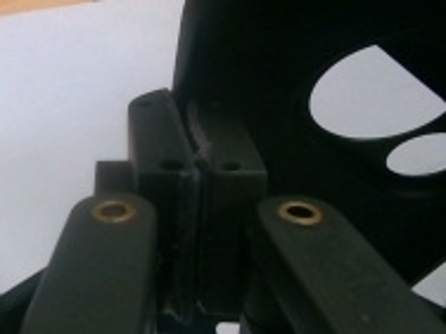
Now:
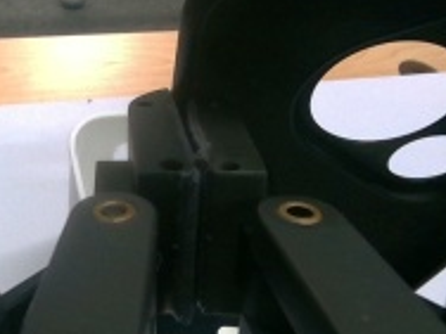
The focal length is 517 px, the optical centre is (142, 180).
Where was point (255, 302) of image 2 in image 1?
on the gripper
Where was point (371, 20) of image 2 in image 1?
on the gripper
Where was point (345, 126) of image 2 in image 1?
[21, 55]
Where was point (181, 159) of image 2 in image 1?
on the gripper
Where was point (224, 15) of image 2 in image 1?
on the gripper
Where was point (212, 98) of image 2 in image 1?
on the gripper
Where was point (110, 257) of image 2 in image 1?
on the gripper
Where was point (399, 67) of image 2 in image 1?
out of view
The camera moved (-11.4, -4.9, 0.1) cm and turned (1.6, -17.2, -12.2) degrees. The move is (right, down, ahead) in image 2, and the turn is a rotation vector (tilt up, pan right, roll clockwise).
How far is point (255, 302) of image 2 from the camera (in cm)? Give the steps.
In image 1: it moves with the camera, so can't triangulate
Depth by eye ≈ 8.5 cm
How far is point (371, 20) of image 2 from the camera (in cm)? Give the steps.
In image 1: it moves with the camera, so can't triangulate
Depth by eye ≈ 10.6 cm
